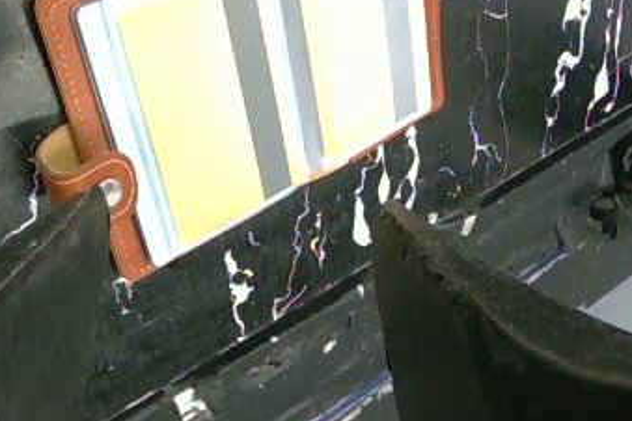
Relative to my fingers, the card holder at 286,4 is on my right.
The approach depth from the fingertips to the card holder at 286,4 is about 10 cm.
